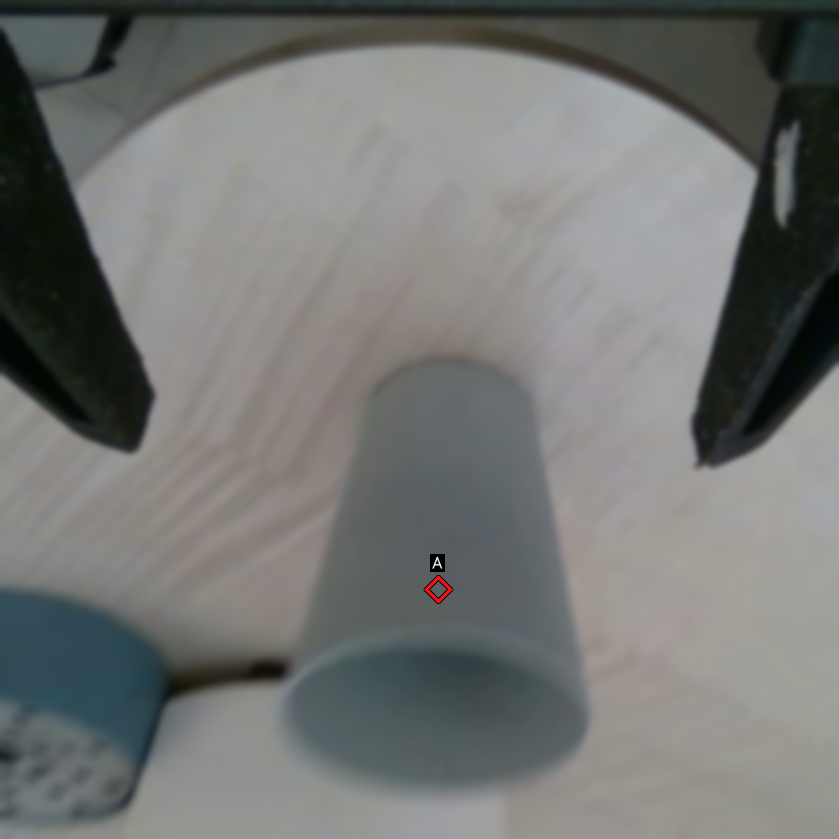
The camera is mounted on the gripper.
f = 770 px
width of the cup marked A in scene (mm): 71
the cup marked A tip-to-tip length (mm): 134
